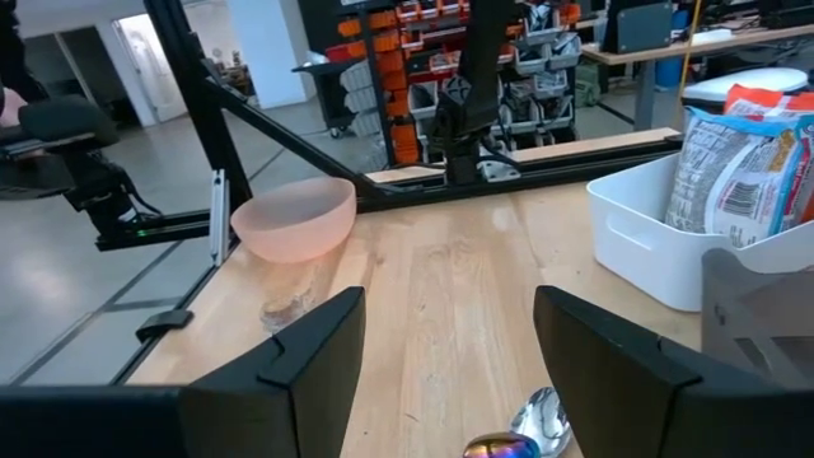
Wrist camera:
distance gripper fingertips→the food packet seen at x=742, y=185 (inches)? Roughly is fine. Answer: Close to 15in.
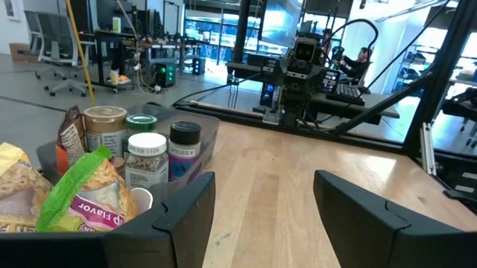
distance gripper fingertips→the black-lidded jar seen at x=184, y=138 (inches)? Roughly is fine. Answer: Close to 10in.
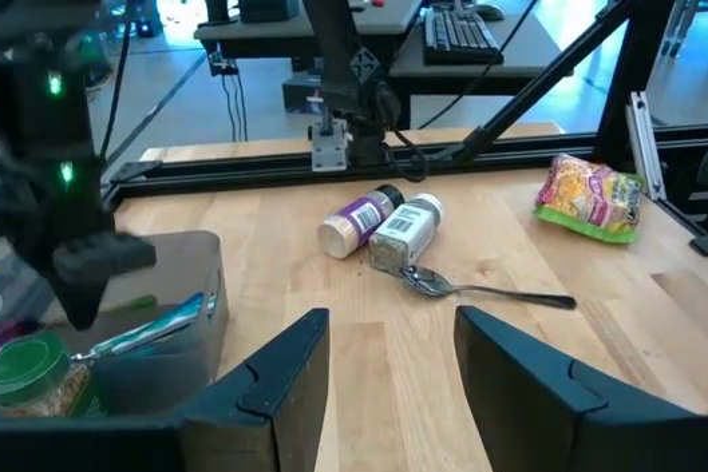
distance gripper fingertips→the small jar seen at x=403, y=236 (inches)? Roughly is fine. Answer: Close to 13in.
